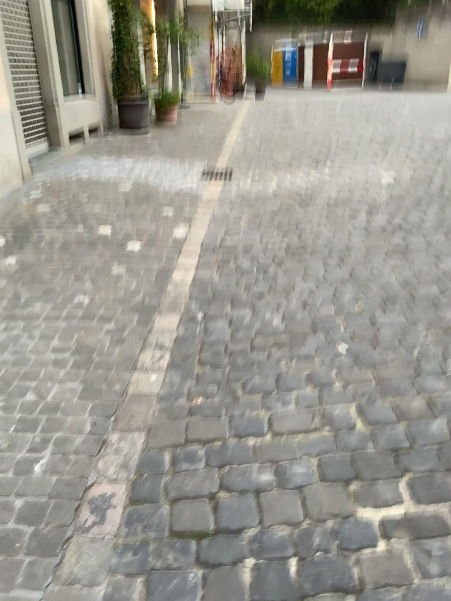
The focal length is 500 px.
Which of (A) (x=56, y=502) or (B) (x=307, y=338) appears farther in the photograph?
(B) (x=307, y=338)

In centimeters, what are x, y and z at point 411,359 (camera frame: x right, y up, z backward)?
(86, -28, -233)

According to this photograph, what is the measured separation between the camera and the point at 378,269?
3193 mm

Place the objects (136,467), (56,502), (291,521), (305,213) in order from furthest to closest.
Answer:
1. (305,213)
2. (136,467)
3. (56,502)
4. (291,521)

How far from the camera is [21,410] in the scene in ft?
7.01

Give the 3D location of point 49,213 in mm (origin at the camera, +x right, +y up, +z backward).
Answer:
(-1563, 751, -4426)

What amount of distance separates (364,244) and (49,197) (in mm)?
3031

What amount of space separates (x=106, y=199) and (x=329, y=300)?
274 cm

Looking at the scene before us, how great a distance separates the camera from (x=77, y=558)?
1.54m

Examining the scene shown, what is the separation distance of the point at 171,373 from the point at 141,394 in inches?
7.9

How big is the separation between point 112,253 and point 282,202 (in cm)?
175

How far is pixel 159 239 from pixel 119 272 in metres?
0.66

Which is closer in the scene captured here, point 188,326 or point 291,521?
point 291,521

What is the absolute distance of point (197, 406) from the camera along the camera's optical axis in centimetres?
217

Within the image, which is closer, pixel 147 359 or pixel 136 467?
pixel 136 467

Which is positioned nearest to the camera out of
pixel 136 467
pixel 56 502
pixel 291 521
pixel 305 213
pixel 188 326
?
pixel 291 521

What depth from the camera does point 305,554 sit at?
59.9 inches

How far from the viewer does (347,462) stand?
1817 mm

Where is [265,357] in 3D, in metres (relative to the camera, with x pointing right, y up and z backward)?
(0.19, -0.28, -2.45)

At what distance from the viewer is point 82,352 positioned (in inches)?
99.6

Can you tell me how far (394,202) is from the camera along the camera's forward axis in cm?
441

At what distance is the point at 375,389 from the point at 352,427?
0.26 metres

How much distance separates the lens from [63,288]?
3.14m
